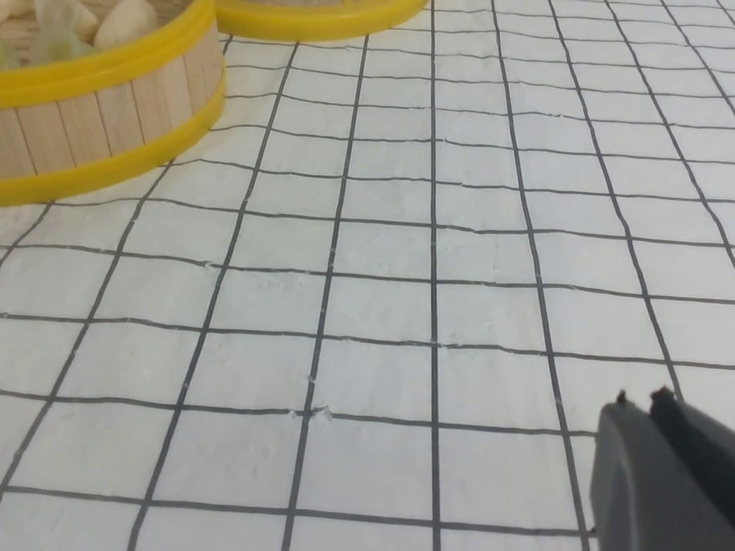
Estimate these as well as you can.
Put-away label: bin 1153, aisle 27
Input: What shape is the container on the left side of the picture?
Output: It is round, with a curved side.
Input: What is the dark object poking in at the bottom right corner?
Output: Probably part of the gripper.
Input: depth from camera for the spot at pixel column 463, row 502
Answer in a sentence.
Output: The spot at pixel column 463, row 502 sits about 234mm away.
Input: 200mm — is the steamer at column 45, row 122 closer than that to the camera? Answer yes or no.
Output: No
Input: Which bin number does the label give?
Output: Bin 1153
Input: Are the camera and the spot at pixel column 151, row 428 more than 100mm apart? Answer yes or no.
Output: Yes
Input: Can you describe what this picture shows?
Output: A white surface with a grid of dark lines stretches away from the camera, with two round yellow-rimmed containers at the top left and a dark gripper part at the bottom right.
Input: How far off is the spot at pixel column 345, row 340 from the steamer at column 45, row 122? Tell me briefly.
Output: Approximately 183mm.
